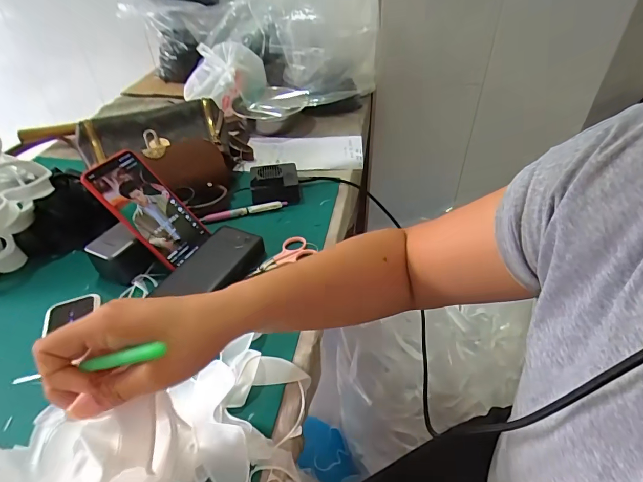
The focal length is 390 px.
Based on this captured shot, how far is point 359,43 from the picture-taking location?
0.83 meters

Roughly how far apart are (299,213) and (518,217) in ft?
1.22

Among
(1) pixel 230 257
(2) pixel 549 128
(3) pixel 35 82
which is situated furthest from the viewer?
(3) pixel 35 82

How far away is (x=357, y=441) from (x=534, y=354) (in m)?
0.71

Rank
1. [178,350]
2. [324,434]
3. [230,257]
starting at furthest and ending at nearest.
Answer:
1. [324,434]
2. [230,257]
3. [178,350]

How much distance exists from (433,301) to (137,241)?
0.36m

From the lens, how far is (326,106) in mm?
827

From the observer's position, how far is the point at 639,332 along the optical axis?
204 mm

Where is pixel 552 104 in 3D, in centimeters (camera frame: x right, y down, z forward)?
(32.5, -19.2, 54.3)

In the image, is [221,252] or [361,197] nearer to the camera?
[221,252]

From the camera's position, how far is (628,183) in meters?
0.22

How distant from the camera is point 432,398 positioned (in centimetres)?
71.8

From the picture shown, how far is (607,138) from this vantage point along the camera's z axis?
0.23m

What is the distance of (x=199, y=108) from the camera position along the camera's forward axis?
2.262 feet

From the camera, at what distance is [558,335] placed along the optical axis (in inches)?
10.20

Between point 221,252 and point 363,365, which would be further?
point 363,365

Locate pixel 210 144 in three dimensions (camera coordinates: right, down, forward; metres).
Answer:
(-0.174, -0.151, 0.603)

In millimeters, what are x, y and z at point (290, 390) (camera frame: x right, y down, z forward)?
(-31, 149, 385)

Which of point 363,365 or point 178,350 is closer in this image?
point 178,350

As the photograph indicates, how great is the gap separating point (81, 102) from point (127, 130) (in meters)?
1.18

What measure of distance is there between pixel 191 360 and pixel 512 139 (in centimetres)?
57.0

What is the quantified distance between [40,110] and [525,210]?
200.0cm

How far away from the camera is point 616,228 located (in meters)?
0.22
